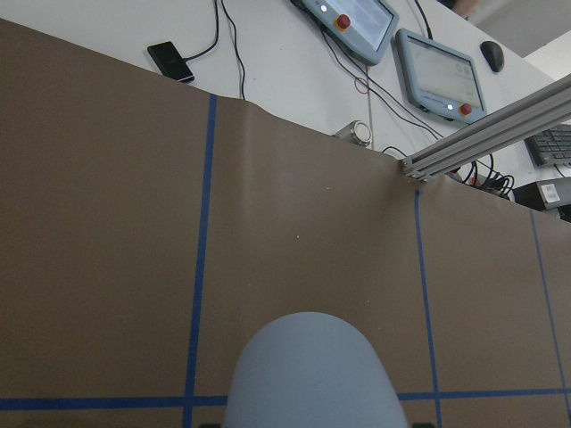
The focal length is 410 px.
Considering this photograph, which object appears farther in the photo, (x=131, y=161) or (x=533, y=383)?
(x=533, y=383)

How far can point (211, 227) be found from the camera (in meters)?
0.529

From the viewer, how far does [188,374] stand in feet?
1.517

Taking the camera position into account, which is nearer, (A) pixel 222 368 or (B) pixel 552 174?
(A) pixel 222 368

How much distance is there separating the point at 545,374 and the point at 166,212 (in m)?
0.801

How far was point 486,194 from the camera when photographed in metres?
0.892

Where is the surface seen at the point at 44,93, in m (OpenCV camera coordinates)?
(-0.272, -0.138, 0.465)

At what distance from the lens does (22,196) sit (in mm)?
426

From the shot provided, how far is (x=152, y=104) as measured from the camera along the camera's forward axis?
532mm

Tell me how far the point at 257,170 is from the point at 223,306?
19.7 cm

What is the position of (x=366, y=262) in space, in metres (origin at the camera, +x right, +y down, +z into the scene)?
(0.127, 0.074, 0.652)

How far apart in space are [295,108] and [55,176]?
479 millimetres

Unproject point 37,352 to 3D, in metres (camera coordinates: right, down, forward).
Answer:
(-0.238, 0.131, 0.395)

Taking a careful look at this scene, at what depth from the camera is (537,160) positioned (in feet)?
4.144

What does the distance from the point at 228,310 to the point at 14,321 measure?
0.221 m

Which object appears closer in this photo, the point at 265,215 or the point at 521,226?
the point at 265,215

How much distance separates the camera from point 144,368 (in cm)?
44.0

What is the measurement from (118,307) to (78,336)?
4.6cm

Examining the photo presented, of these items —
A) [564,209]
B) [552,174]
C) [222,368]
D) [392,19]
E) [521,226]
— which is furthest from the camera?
[552,174]

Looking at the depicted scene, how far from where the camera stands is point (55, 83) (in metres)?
0.475

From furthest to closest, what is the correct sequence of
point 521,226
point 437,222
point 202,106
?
1. point 521,226
2. point 437,222
3. point 202,106

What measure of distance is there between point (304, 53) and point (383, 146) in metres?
0.261

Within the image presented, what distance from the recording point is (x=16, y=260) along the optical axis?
16.02 inches
